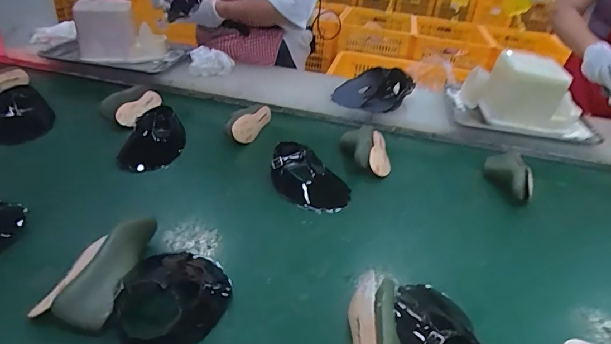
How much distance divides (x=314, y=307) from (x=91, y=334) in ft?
0.967

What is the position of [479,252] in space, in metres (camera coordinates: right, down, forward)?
(0.319, 0.147, 0.751)

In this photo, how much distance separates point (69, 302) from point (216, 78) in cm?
84.0

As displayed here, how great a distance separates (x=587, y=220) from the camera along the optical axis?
2.794ft

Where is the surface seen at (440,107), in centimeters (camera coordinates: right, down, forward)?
(36.3, -17.3, 108.9)

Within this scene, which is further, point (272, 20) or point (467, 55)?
point (467, 55)

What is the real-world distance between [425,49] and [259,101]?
1.377 metres

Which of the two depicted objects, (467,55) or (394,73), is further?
(467,55)

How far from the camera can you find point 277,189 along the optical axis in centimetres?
84.3

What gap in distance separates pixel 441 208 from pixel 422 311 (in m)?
0.351

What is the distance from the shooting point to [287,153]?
87.5 centimetres

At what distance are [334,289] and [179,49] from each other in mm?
1087

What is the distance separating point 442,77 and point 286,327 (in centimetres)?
127.9

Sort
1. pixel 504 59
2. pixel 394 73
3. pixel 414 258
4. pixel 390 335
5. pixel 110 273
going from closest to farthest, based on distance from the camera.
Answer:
pixel 390 335 < pixel 110 273 < pixel 414 258 < pixel 504 59 < pixel 394 73

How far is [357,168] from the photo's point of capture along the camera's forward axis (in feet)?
3.005

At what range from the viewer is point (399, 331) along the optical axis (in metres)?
0.511

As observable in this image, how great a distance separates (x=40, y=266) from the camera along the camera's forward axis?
634mm

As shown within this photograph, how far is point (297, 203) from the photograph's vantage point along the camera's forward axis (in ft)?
2.670

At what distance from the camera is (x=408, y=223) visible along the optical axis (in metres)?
0.790

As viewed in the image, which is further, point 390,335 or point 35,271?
point 35,271

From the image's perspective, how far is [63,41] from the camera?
1.429 m

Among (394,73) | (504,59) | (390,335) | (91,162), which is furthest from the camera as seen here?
(394,73)

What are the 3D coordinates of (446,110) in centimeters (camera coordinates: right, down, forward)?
(37.9, -16.5, 108.5)
